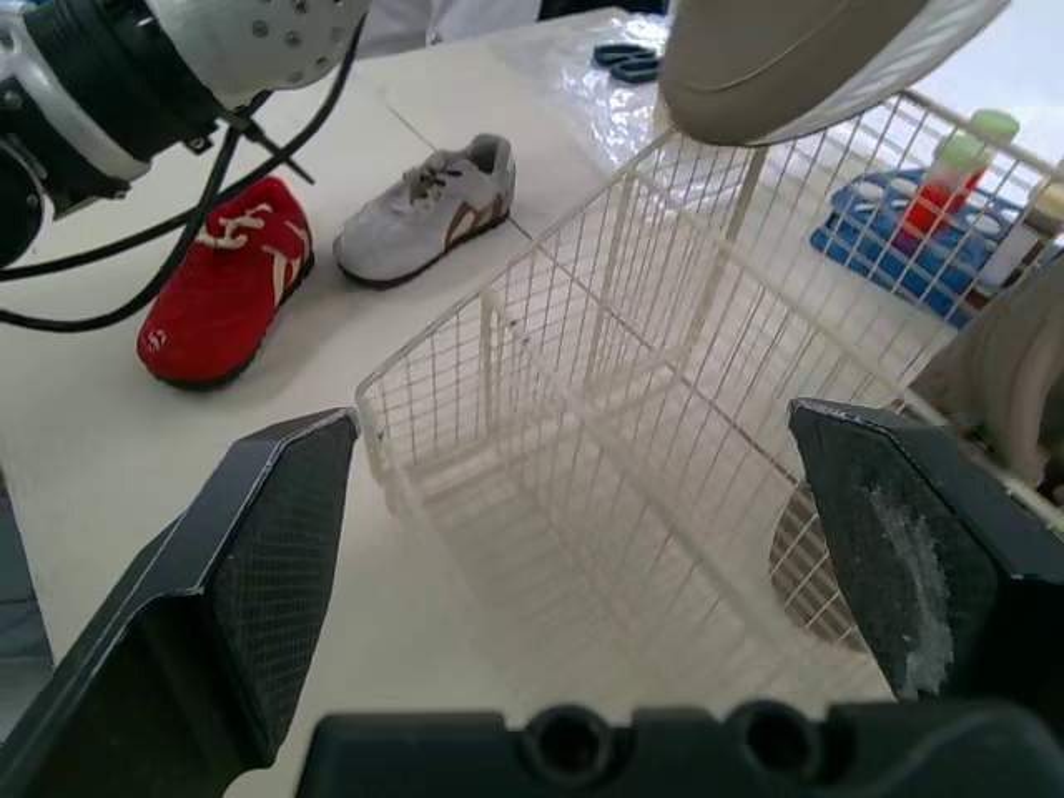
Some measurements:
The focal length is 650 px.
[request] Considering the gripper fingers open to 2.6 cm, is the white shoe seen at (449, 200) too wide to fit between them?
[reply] Yes.
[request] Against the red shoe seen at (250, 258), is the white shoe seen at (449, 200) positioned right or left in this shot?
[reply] Right.
